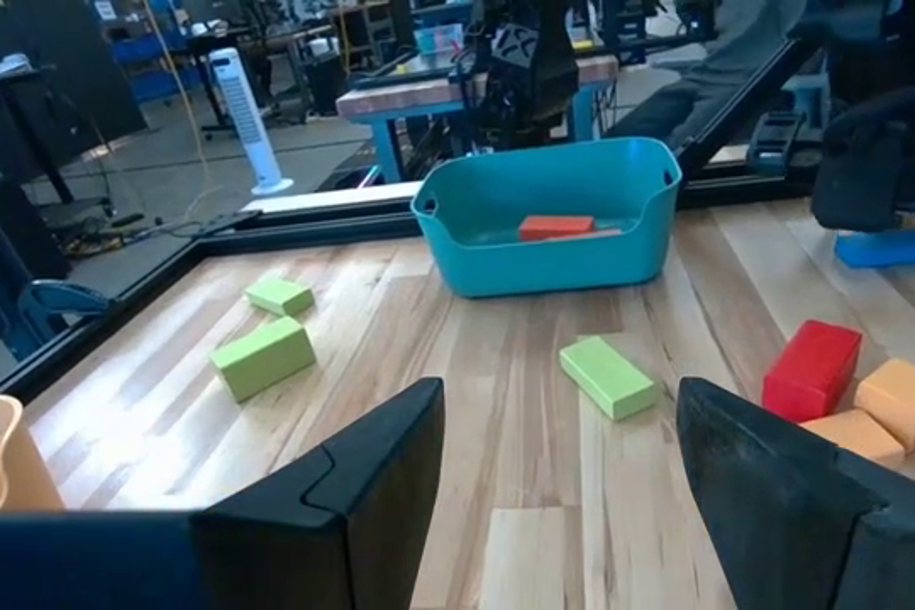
[request] How broad is the teal bin @ x=609, y=178?
A: 28.0 cm
B: 18.4 cm
[reply] B
[request] hey which is further back, the tan block @ x=903, y=392 or the green block @ x=605, y=375
A: the tan block
B: the green block
[reply] B
